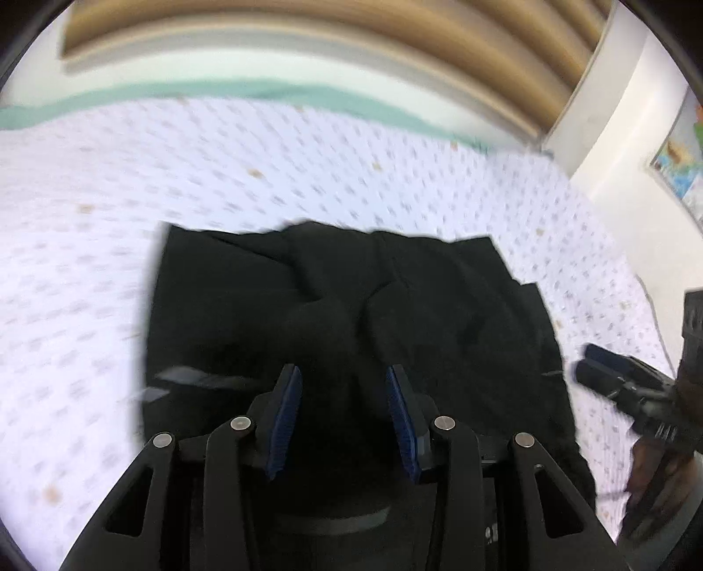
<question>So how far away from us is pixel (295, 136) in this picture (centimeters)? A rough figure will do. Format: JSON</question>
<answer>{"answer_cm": 40}</answer>
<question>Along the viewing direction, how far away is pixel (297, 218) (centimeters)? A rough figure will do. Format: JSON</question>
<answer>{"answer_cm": 33}</answer>
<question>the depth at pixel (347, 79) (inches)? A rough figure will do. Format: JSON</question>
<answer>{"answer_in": 18}</answer>
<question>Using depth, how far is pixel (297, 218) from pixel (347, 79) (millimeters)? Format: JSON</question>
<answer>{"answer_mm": 422}</answer>
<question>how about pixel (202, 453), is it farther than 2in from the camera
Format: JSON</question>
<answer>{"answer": true}</answer>
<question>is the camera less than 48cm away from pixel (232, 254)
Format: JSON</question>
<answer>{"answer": true}</answer>
